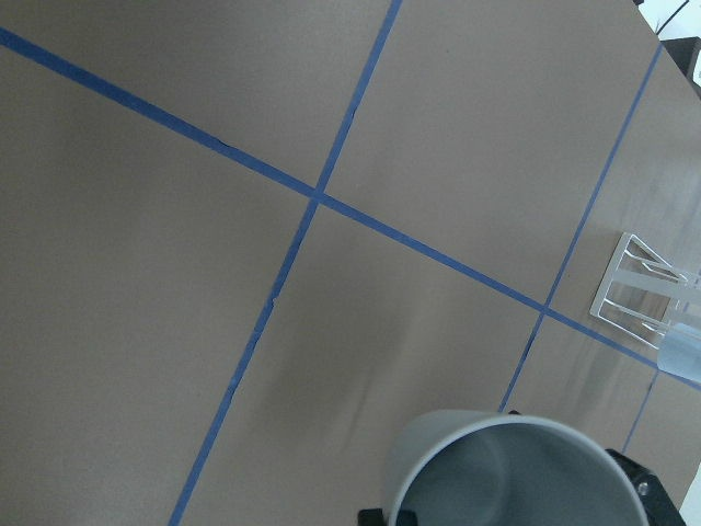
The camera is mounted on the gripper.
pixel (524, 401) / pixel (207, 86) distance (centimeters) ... 58.2
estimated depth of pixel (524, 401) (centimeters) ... 71.6
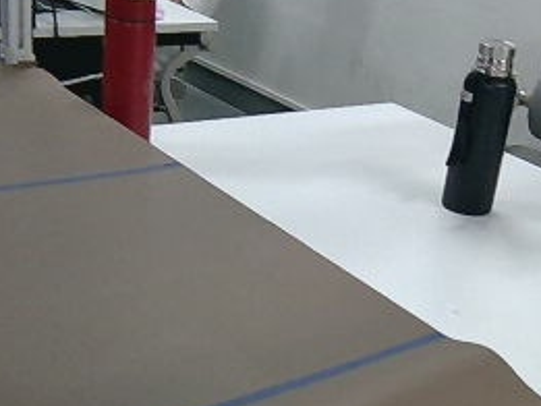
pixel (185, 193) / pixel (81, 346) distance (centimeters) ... 31.0
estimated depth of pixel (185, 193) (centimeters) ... 97.3
